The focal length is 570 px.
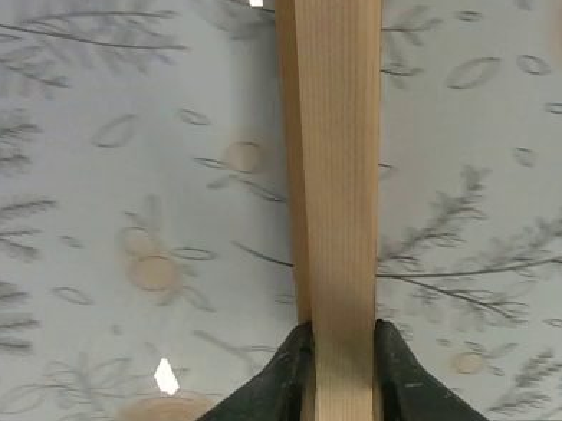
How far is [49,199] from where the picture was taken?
144 mm

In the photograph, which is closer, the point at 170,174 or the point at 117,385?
the point at 170,174

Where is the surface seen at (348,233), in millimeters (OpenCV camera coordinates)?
(15, 5, 119)

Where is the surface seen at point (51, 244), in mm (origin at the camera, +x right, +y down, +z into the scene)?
(-58, 9, 151)

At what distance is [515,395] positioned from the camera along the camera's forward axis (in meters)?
0.165

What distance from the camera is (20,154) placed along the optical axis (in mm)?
139

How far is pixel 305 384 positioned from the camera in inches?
4.13

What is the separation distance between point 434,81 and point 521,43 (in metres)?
0.019

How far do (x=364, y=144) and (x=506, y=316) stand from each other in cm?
7.5

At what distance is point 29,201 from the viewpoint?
0.145 metres

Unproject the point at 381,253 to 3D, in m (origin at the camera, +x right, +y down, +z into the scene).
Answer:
(0.026, 0.011, 0.144)

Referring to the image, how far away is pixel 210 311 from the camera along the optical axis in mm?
157

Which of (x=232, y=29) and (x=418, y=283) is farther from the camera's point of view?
(x=418, y=283)

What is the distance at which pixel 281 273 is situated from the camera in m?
0.149

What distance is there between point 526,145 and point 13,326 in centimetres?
14.5

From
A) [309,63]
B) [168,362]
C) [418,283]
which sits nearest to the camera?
[309,63]

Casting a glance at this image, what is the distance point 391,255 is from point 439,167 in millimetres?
27

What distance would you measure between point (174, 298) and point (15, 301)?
43 millimetres

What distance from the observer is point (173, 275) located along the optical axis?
152 millimetres

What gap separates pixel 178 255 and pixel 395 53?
0.240 feet

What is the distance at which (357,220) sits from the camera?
0.118 m

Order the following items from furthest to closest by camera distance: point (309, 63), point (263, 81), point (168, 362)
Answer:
point (168, 362) → point (263, 81) → point (309, 63)

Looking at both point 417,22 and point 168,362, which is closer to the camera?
point 417,22
